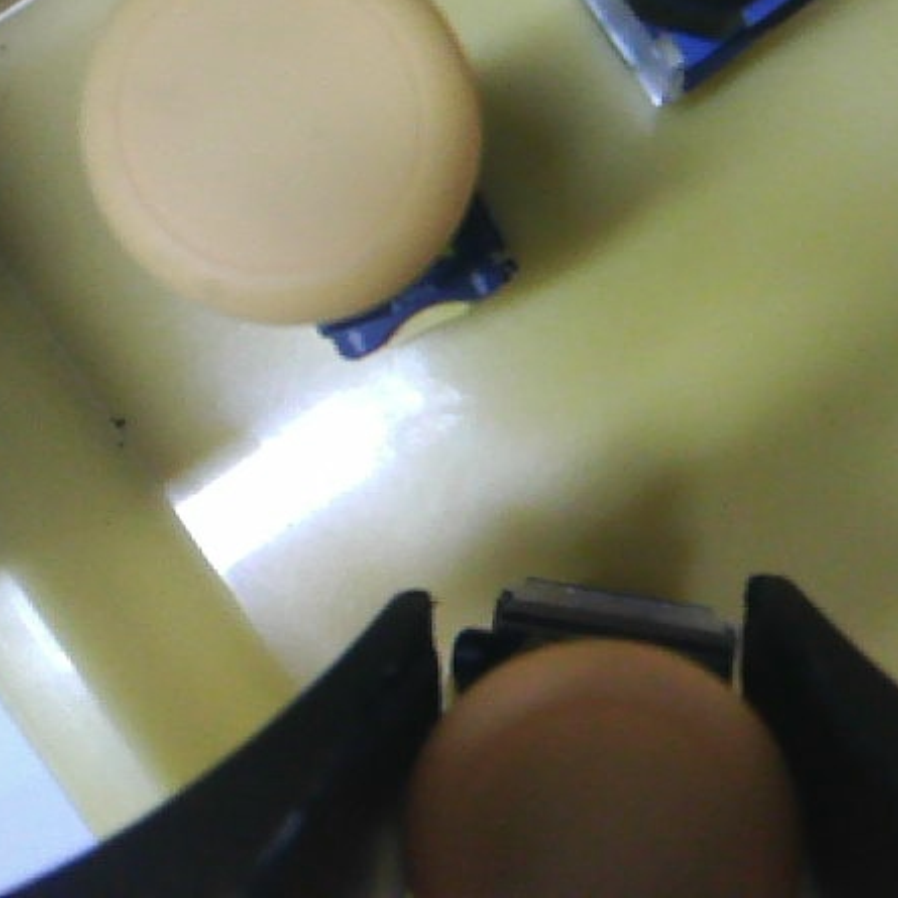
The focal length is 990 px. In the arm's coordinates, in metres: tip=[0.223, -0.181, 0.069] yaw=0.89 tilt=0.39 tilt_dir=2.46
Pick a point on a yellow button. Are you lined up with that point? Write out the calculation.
Yellow button: pixel (279, 130)
Spot straight below the gripper: (610, 663)
Offset right in the image ≈ -0.031 m
Offset up in the image ≈ 0.057 m
Image right, in the arm's axes = (cos(yaw), sin(yaw)) = (cos(0.89), sin(0.89)) = (0.629, 0.777)
Image up, in the arm's axes = (-sin(yaw), cos(yaw)) = (-0.777, 0.629)
Move = offset right × image right + offset up × image up = -0.031 × (0.629, 0.777) + 0.057 × (-0.777, 0.629) = (-0.064, 0.012) m
New position = tip + move = (0.223, -0.181) + (-0.064, 0.012) = (0.159, -0.169) m
Distance to move = √((-0.064)² + 0.012²) = 0.065 m
Lined up (within 0.02 m)? 0.065 ≥ 0.02, so no
